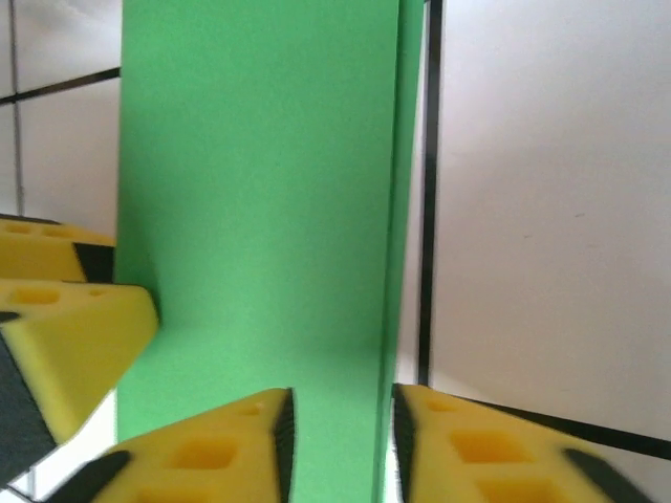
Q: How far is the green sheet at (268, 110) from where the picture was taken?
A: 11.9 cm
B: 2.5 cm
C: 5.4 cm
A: A: 11.9 cm
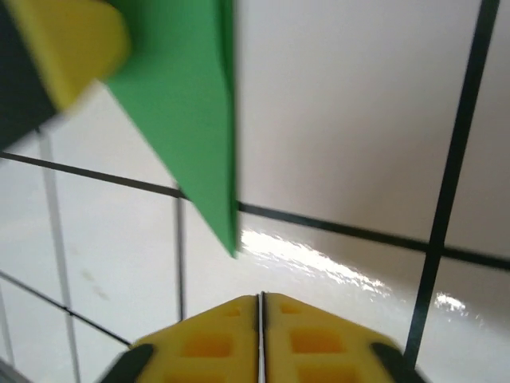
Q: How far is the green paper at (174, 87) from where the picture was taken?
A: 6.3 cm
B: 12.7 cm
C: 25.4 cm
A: B: 12.7 cm
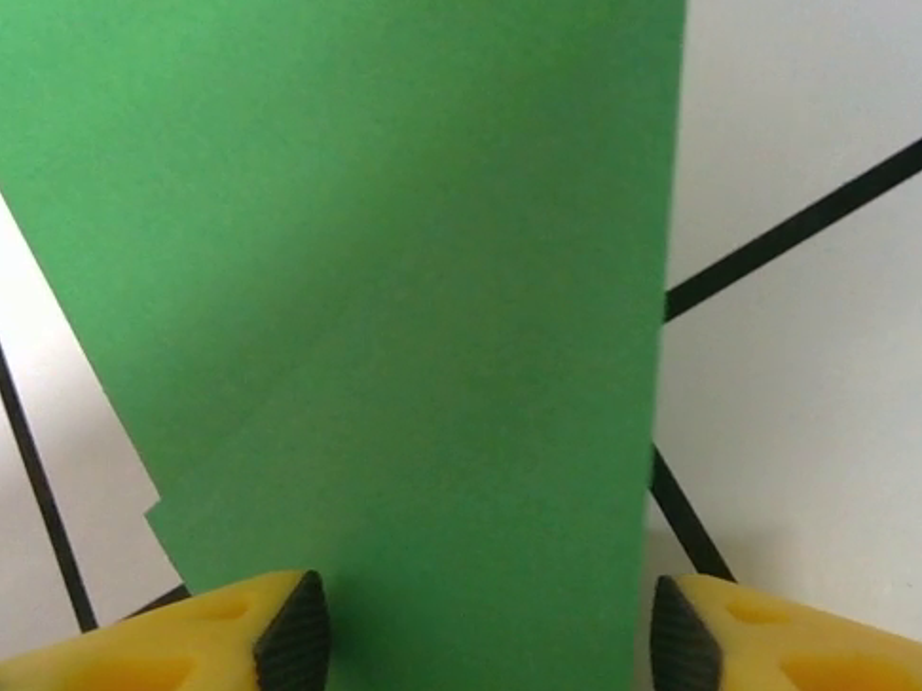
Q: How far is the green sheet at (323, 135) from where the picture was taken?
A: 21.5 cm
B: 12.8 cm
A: B: 12.8 cm
